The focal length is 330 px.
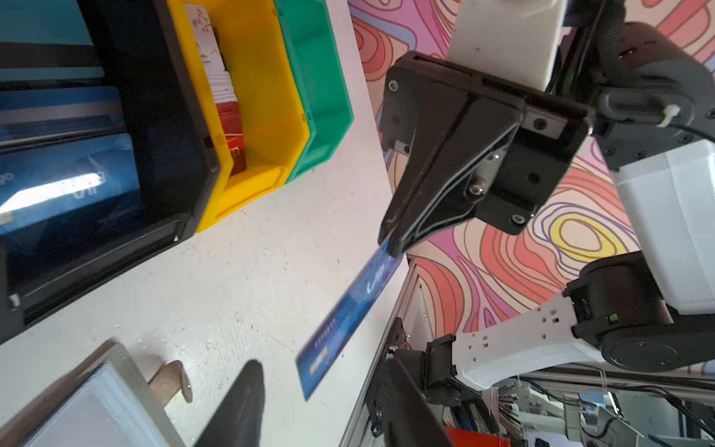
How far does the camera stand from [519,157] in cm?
17.6

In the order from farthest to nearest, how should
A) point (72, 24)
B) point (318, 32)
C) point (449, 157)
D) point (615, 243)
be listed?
point (615, 243), point (318, 32), point (72, 24), point (449, 157)

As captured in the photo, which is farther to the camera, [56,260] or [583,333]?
[583,333]

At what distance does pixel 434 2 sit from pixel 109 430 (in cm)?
77.4

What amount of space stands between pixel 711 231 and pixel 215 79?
416mm

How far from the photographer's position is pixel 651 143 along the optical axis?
23.7cm

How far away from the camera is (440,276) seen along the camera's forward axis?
87.7cm

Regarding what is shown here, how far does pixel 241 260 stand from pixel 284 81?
16.4 centimetres

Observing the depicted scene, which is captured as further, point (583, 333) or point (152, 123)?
point (583, 333)

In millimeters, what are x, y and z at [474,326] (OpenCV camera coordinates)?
(290, 240, 896)

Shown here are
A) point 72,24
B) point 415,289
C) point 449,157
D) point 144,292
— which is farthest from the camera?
point 415,289

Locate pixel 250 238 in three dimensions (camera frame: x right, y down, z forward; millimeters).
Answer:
(-111, 13, 330)

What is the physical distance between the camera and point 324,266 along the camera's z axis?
0.462 metres

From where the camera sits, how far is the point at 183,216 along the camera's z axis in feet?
0.681

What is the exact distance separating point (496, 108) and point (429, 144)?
0.035 meters

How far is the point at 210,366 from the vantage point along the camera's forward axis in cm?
27.4

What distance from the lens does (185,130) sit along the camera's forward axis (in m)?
0.187

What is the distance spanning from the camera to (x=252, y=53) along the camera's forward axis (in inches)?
11.09

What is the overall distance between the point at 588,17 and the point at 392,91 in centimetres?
12.9

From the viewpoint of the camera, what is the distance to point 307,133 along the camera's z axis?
0.986 ft

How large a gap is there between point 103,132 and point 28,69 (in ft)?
0.144

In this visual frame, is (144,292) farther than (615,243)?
No

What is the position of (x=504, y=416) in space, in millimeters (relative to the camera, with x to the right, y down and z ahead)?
(438, 545, 1110)
